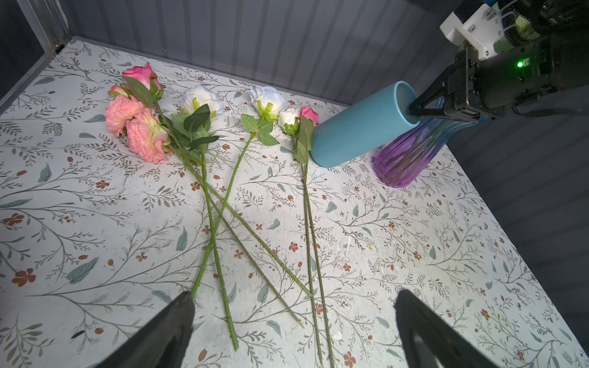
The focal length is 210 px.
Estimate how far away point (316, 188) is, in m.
0.450
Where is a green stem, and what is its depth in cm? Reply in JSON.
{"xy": [228, 225], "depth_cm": 32.8}
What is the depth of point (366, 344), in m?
0.315
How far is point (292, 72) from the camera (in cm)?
61.3
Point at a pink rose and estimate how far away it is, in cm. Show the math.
Location: (123, 108)
Endpoints: (110, 102), (128, 120)
Size in pixels = √((128 − 110)² + (120 − 102)²) = 25 px
Actual size ≈ 3.9 cm
Distance = focal length × actual size / size in pixels = 210 × 3.9 / 25 = 32.8 cm
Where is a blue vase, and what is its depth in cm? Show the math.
Location: (375, 120)
Endpoints: (353, 105), (375, 148)
Size in pixels = √((375 − 353)² + (148 − 105)²) = 48 px
Actual size ≈ 8.5 cm
Distance = focal length × actual size / size in pixels = 210 × 8.5 / 48 = 37.2 cm
